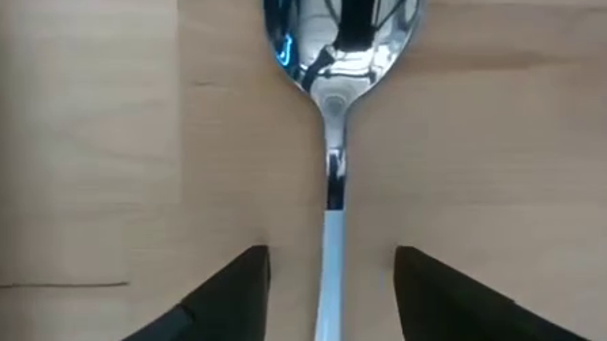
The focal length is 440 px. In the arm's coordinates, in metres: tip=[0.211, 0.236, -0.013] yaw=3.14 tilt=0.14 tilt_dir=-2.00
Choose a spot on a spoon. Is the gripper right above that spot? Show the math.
Spoon: pixel (338, 26)
Where the gripper would land: (335, 262)
Offset right in the image: about -0.002 m
Offset up in the image: about 0.055 m
Image right, in the arm's axes = (cos(yaw), sin(yaw)) = (cos(3.14), sin(3.14)) = (-1.000, 0.002)
Image up, in the arm's axes = (-sin(yaw), cos(yaw)) = (-0.002, -1.000)
Move = offset right * image right + offset up * image up = -0.002 * (-1.000, 0.002) + 0.055 * (-0.002, -1.000) = (0.002, -0.055) m
Goal = tip + move = (0.211, 0.236) + (0.002, -0.055) = (0.213, 0.181) m
Length of the move = sqrt(0.002^2 + (-0.055)^2) = 0.055 m
Lined up (within 0.02 m)? 0.055 >= 0.02, so no
